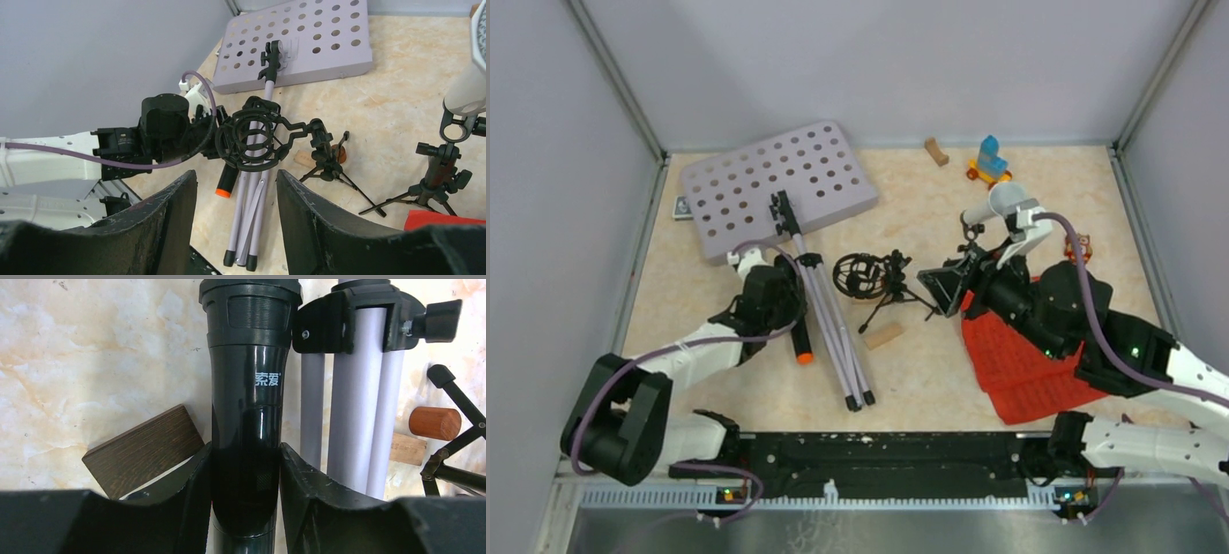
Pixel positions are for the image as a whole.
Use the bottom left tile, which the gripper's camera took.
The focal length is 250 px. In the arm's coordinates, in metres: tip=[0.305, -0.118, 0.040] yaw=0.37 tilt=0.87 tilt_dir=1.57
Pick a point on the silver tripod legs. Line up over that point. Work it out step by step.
Silver tripod legs: at (353, 393)
Spot straight below the gripper: (247, 448)
Gap right in the picture ≈ 0.024 m
Gap up in the picture ≈ 0.032 m
Picture right, in the arm's axes = (cos(yaw), sin(yaw)) = (cos(0.37), sin(0.37)) = (0.932, 0.362)
Picture up, in the arm's axes = (-sin(yaw), cos(yaw)) = (-0.362, 0.932)
Move = gap right × picture right + gap up × picture up = 0.024 × (0.932, 0.362) + 0.032 × (-0.362, 0.932) = (0.011, 0.039) m
New position = tip + move = (0.305, -0.118) + (0.011, 0.039) = (0.316, -0.079) m
Length of the move = √(0.011² + 0.039²) = 0.041 m
Lined up already (within 0.02 m)? 0.041 ≥ 0.02, so no
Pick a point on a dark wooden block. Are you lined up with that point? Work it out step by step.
Dark wooden block: at (143, 451)
Spot straight below the gripper: (247, 448)
Gap right in the picture ≈ -0.058 m
Gap up in the picture ≈ 0.001 m
Picture right, in the arm's axes = (cos(yaw), sin(yaw)) = (cos(0.37), sin(0.37)) = (0.932, 0.362)
Picture up, in the arm's axes = (-sin(yaw), cos(yaw)) = (-0.362, 0.932)
Move = gap right × picture right + gap up × picture up = -0.058 × (0.932, 0.362) + 0.001 × (-0.362, 0.932) = (-0.054, -0.020) m
New position = tip + move = (0.305, -0.118) + (-0.054, -0.020) = (0.251, -0.138) m
Length of the move = √((-0.054)² + (-0.020)²) = 0.058 m
Lined up (within 0.02 m)? 0.058 ≥ 0.02, so no
